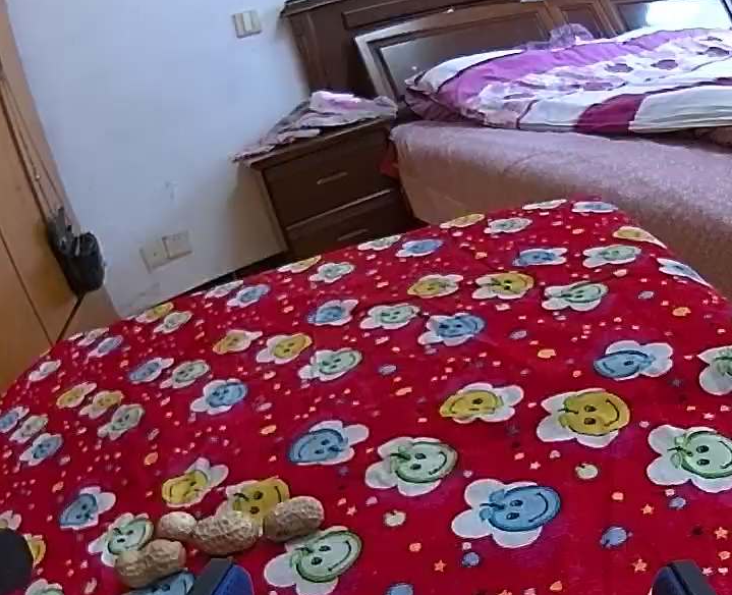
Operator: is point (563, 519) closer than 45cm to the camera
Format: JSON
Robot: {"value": true}
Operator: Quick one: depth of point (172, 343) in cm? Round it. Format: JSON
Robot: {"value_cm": 48}
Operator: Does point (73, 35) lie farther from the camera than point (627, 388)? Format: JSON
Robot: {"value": true}
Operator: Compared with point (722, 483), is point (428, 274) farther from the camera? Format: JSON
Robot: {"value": true}
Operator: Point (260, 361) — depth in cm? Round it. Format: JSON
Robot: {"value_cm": 41}
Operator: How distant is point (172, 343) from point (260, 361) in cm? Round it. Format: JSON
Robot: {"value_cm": 11}
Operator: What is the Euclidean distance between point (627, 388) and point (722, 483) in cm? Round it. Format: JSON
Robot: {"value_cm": 7}
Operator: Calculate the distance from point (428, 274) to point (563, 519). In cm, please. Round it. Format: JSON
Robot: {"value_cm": 27}
